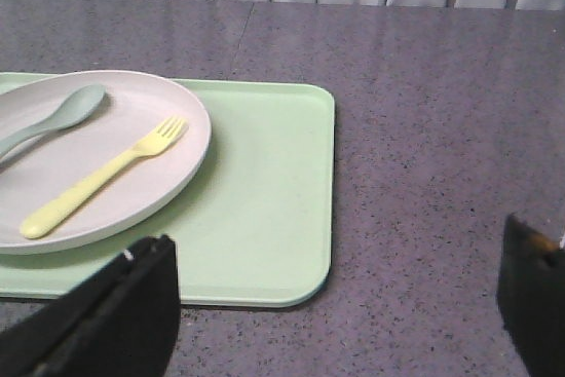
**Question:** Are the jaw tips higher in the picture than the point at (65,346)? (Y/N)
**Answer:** Y.

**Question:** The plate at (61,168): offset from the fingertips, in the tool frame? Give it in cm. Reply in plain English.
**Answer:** In the gripper's own frame, the offset from the fingertips to the plate at (61,168) is 23.0 cm to the left, 11.1 cm down and 29.5 cm forward.

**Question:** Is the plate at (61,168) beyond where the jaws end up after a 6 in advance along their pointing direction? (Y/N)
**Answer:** Y

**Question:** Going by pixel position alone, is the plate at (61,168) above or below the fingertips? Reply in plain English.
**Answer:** In the picture, the plate at (61,168) is above the fingertips.

